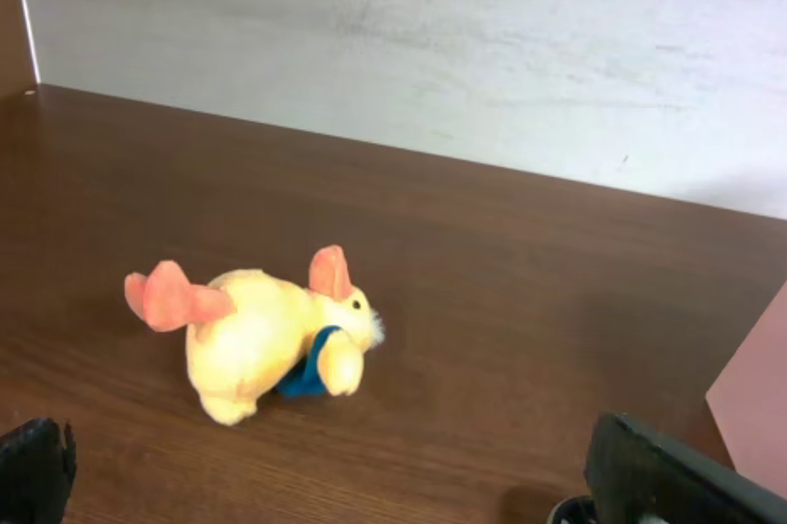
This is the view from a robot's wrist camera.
The straight-line distance between the gripper tips and the yellow plush toy near [282, 336] is 0.19 m.
